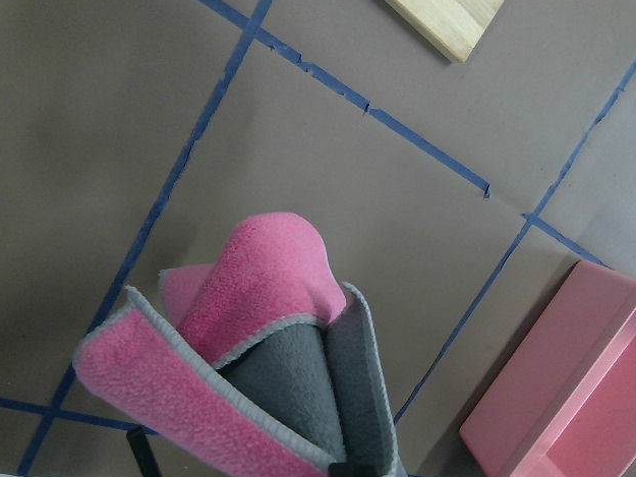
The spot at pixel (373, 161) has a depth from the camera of 18.5 inches.
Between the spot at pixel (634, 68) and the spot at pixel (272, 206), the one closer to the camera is the spot at pixel (272, 206).
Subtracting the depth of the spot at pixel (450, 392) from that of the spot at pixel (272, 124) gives -8.6 inches.
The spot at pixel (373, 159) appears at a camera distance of 18.5 inches.
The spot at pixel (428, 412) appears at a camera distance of 25.3 inches.
